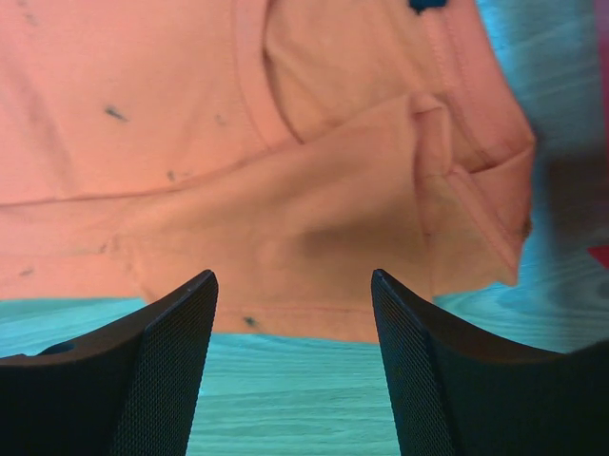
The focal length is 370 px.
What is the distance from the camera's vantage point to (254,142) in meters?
0.19

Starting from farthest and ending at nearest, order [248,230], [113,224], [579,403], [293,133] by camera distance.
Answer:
[113,224] → [248,230] → [293,133] → [579,403]

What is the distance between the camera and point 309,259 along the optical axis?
0.669 ft

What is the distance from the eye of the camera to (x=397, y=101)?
169 mm

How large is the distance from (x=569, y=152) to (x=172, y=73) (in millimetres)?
192

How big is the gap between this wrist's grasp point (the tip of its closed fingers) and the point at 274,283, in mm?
67

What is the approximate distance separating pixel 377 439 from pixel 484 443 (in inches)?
7.47

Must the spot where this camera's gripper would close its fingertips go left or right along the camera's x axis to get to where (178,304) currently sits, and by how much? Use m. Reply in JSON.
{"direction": "left", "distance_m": 0.032}

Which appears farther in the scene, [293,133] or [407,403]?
[293,133]

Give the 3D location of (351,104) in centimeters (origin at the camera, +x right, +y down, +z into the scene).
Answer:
(2.1, -5.9, 17.5)

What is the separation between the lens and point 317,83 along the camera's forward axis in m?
0.18

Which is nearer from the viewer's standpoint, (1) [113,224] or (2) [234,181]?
(2) [234,181]

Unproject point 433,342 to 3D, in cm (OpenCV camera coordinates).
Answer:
(2.7, 2.4, 7.9)

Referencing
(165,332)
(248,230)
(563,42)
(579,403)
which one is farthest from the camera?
(248,230)

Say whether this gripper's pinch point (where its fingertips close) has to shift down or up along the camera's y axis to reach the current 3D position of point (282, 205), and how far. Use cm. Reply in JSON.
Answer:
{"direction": "up", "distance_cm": 3.3}

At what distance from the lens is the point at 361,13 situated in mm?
163

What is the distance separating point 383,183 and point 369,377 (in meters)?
0.11

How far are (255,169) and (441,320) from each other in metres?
0.13

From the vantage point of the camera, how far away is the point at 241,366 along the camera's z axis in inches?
9.43

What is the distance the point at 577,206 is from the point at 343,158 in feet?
0.35

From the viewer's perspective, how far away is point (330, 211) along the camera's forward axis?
19.3 cm

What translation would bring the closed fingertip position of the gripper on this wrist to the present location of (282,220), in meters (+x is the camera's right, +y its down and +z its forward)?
(-0.007, -0.025, 0.053)

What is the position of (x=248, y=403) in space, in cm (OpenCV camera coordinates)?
(-3.9, 11.5, 24.7)

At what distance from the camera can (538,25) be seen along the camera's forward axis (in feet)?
0.48

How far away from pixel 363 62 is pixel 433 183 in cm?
6.4

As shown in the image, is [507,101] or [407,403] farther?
[507,101]

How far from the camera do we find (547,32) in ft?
0.48
